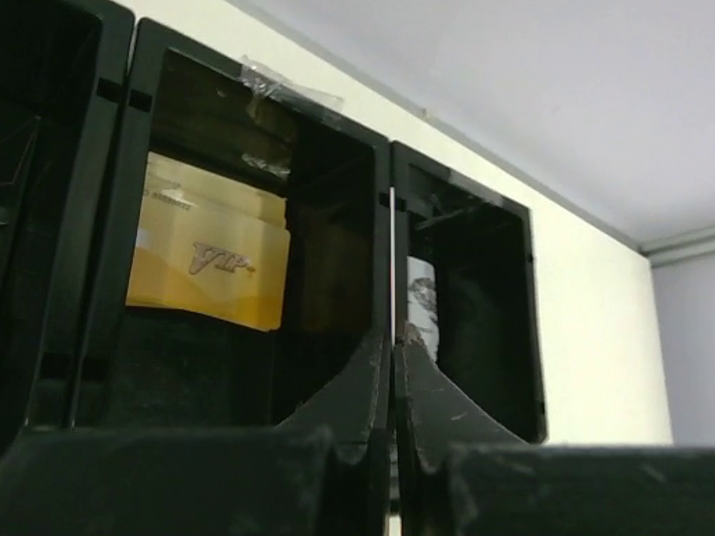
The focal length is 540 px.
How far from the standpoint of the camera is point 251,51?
32.6 cm

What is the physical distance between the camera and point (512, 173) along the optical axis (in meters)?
0.48

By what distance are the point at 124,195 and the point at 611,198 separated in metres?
0.50

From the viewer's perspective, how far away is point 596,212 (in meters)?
0.57

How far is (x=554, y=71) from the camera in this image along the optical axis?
36.9 cm

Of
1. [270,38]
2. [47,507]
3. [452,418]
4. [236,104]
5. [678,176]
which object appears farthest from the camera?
[678,176]

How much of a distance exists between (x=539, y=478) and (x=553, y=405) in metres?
0.45

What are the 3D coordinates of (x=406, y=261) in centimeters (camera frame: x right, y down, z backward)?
(2.3, -0.3, -24.9)

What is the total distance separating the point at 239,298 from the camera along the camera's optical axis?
265 mm

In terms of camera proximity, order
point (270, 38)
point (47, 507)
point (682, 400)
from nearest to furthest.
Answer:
point (47, 507) → point (270, 38) → point (682, 400)

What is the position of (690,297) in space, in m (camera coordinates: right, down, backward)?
(0.421, 0.037, -0.655)

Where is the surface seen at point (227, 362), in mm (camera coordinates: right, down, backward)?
(-61, 44, -259)

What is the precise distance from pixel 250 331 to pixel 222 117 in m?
0.10

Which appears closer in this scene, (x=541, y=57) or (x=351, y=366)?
(x=351, y=366)

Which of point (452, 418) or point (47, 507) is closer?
point (47, 507)

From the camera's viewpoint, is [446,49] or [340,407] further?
[446,49]

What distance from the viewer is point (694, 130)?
0.42 m

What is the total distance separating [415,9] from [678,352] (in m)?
0.55

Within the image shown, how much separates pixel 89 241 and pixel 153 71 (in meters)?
0.07

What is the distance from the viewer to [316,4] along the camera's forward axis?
33.3cm

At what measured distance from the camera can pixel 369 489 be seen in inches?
1.87

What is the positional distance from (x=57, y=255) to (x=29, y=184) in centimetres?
8.5

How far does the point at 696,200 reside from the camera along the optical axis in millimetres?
533
